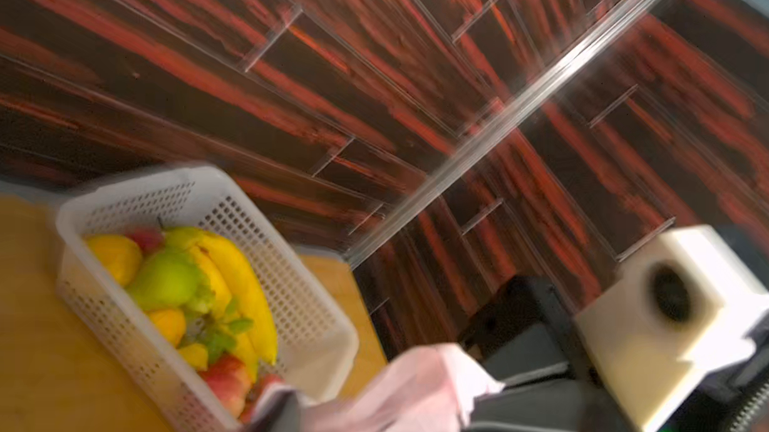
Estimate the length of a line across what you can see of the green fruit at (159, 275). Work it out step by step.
Physical span ≈ 6.2 cm
Opposite edges: (146, 258), (183, 305)
Apparent span = √((183 − 146)² + (305 − 258)²) = 60 px
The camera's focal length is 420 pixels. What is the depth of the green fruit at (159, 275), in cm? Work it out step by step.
Distance from the camera = focal length × physical span / apparent span = 420 × 6.2 / 60 = 43.4 cm
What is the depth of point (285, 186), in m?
0.75
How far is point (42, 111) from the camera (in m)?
0.47
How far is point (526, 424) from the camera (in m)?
0.15
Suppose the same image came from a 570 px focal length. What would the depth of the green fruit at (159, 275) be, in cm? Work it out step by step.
Distance from the camera = focal length × physical span / apparent span = 570 × 6.2 / 60 = 58.9 cm
